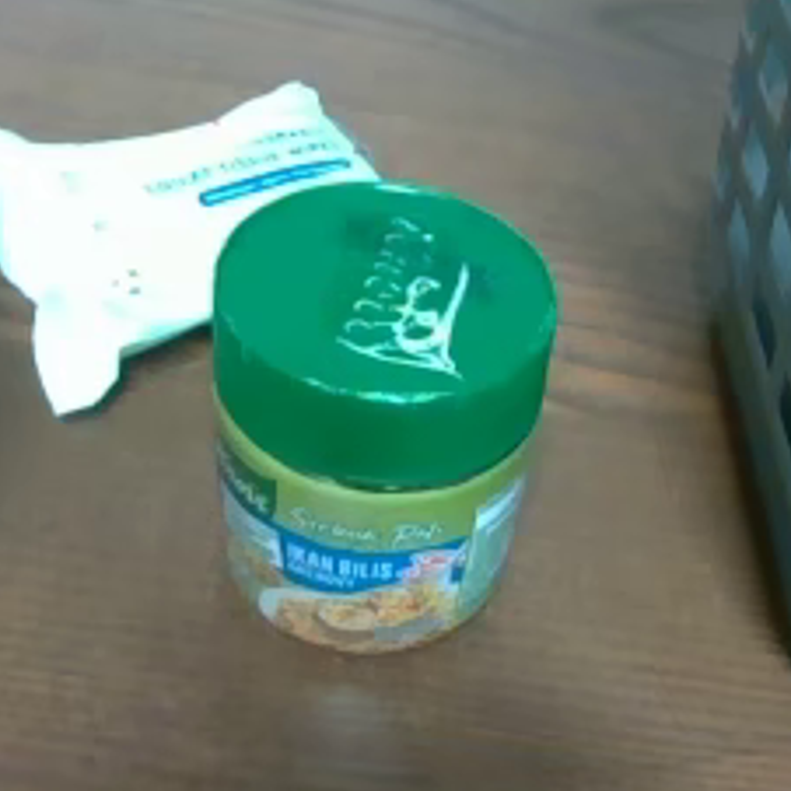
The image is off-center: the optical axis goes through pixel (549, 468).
What is the position of the white wipes pack expressed in the camera frame? Axes: x right, y down, z forward. Answer in centimeters. (-11.2, -6.5, 28.8)
In centimeters, what is the displacement from the camera's optical center to the green-lidded jar? Use the axes x right, y down, z forward. (-3.2, -3.4, 21.5)
